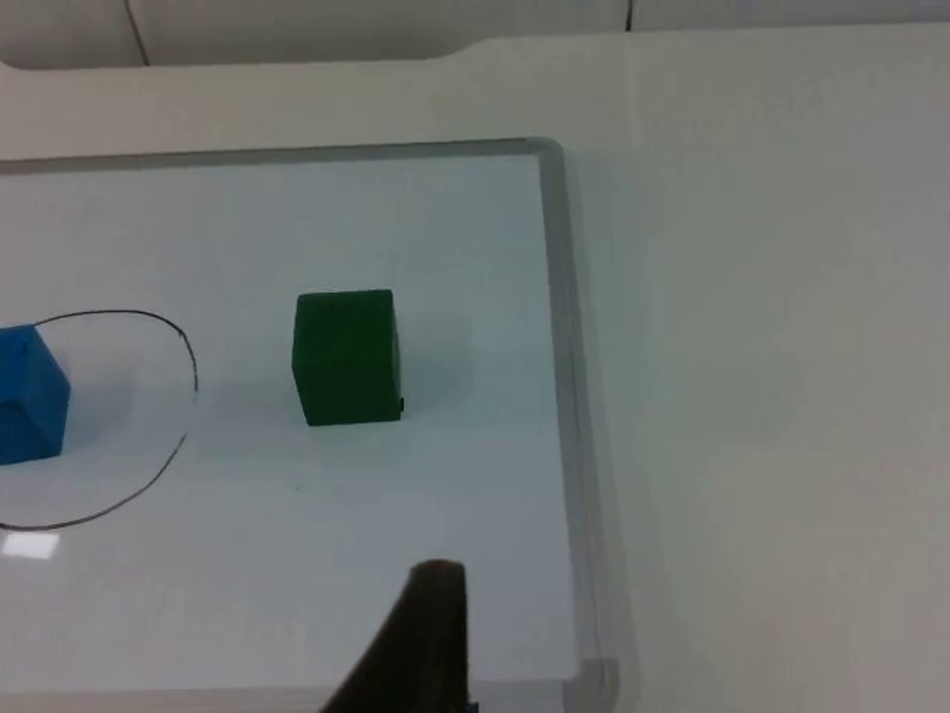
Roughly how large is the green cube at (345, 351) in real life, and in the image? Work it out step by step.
True size ≈ 6.6 cm
Edges: (342, 293), (349, 422)
Size in the image = √((349 - 342)² + (422 - 293)²) = 129 px
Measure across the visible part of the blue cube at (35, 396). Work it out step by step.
True size ≈ 6.6 cm
Edges: (35, 329), (35, 459)
Size in the image = 459 - 329 = 130 px
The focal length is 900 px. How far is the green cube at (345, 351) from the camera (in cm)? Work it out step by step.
Distance from the camera = focal length × true size / size in the image = 900 × 6.6 / 129 = 46.0 cm
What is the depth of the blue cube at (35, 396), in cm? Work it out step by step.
Distance from the camera = focal length × true size / size in the image = 900 × 6.6 / 130 = 45.7 cm
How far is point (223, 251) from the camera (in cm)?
55.6
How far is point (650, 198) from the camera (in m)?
0.573
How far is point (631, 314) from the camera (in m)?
0.510
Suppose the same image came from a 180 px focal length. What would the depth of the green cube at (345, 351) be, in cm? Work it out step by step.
Distance from the camera = focal length × true size / size in the image = 180 × 6.6 / 129 = 9.2 cm
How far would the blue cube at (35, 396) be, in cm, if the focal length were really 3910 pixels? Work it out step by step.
Distance from the camera = focal length × true size / size in the image = 3910 × 6.6 / 130 = 198.5 cm
